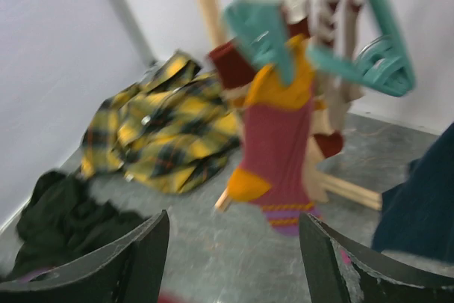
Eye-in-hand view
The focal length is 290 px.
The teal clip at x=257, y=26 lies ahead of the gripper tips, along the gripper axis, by twelve centimetres.
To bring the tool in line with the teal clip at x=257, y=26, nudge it right.
